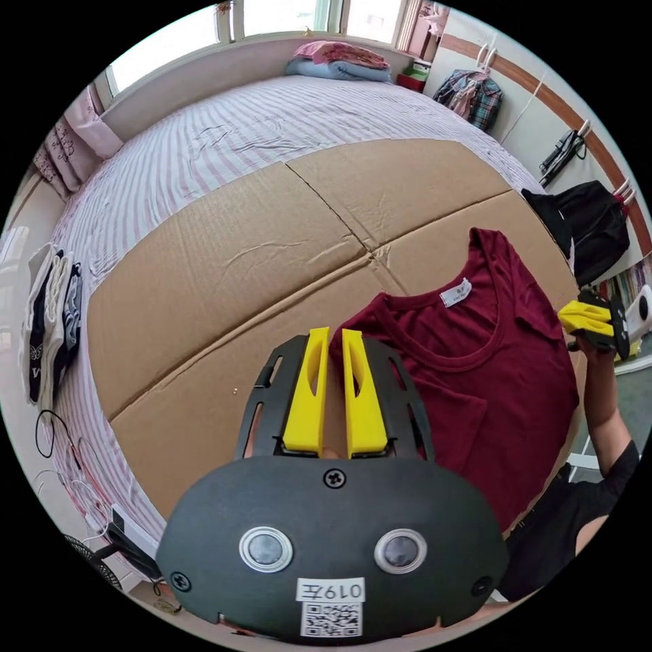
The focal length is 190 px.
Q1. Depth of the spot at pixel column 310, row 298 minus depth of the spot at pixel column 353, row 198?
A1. That's about -5.1 centimetres.

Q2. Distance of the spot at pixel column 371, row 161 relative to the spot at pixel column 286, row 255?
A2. I'd say 35.9 centimetres.

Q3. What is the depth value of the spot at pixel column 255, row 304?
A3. It's roughly 27.2 centimetres from the lens.

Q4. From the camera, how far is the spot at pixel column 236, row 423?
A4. Approximately 23.4 centimetres.

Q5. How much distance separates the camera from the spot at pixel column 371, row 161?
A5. 36.6 centimetres.

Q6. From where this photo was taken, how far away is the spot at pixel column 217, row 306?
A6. I'd estimate 26.7 centimetres.

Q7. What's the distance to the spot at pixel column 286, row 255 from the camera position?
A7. It's about 29.3 centimetres away.

